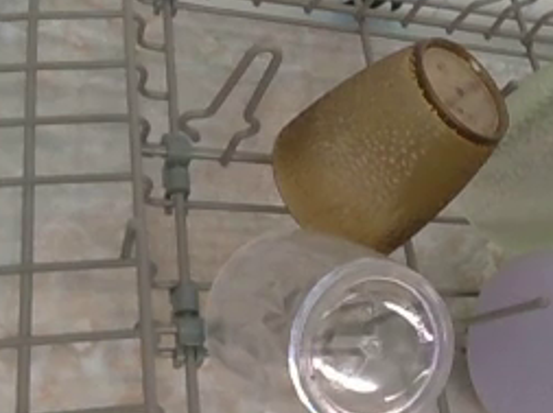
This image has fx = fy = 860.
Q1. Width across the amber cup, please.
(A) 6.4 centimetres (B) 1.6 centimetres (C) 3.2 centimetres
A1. A

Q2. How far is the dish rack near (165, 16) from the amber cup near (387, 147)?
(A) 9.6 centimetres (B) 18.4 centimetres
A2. B

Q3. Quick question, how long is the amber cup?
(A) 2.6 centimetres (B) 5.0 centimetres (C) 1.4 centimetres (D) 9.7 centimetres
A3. D

